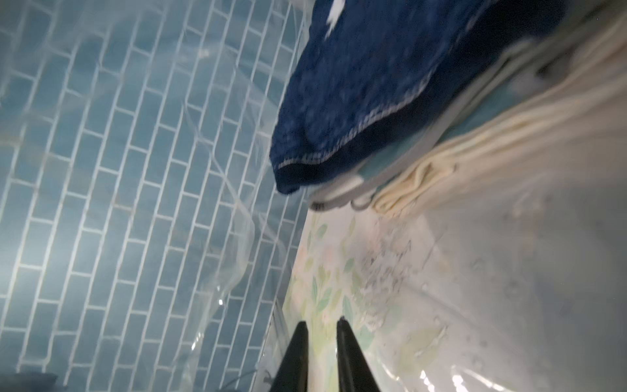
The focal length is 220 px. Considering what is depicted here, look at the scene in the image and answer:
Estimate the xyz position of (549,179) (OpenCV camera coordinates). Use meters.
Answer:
(0.138, -0.013, 0.130)

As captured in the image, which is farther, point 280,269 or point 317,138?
point 280,269

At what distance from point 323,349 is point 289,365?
0.296 metres

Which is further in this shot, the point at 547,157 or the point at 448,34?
the point at 547,157

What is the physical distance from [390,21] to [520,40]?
0.071m

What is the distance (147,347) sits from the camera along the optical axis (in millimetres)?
539

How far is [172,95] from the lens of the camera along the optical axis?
1.664 feet

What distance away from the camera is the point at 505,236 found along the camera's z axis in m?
0.144

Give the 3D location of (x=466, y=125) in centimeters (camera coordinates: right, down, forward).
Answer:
(10.6, -5.1, 15.6)

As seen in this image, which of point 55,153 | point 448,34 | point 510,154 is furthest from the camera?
point 55,153

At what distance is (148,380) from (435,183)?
75.8cm

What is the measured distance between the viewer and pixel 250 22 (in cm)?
54.8

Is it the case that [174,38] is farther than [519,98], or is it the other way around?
[174,38]

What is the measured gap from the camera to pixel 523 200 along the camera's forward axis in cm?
14.0

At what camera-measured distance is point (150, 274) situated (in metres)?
0.526

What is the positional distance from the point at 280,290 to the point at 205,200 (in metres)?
0.303

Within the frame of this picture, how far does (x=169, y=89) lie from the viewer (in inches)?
19.87

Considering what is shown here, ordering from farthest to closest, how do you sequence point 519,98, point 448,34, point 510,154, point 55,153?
point 55,153, point 510,154, point 519,98, point 448,34

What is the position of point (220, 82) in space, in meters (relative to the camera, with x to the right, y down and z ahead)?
(-0.235, -0.275, 0.537)

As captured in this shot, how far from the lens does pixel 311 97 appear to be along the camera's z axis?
0.209 metres

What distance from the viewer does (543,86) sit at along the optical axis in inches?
4.80

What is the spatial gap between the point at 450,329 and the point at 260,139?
542mm

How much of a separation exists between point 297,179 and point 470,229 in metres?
0.143
